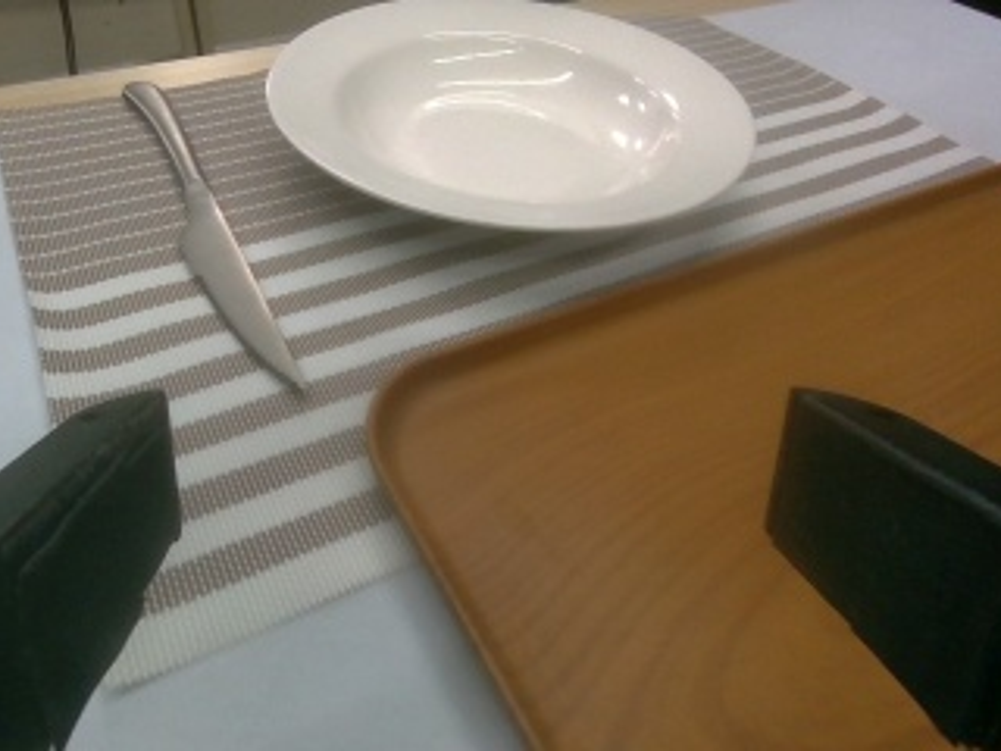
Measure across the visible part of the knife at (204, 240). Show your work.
Actual span ≈ 2.1 cm
Opposite edges: (181, 252), (229, 229)
Apparent span = sqrt((229 - 181)^2 + (252 - 229)^2) = 53 px
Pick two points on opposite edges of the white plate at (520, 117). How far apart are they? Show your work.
Actual span ≈ 20.5 cm
Opposite edges: (266, 94), (753, 135)
Apparent span = sqrt((753 - 266)^2 + (135 - 94)^2) = 489 px
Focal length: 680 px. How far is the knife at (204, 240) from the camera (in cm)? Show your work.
Distance = focal length * actual span / apparent span = 680 * 2.1 / 53 = 26.9 cm
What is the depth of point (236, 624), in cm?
16.9
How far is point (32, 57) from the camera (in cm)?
118.6
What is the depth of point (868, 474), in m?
0.077
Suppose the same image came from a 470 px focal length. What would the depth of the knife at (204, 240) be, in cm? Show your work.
Distance = focal length * actual span / apparent span = 470 * 2.1 / 53 = 18.6 cm
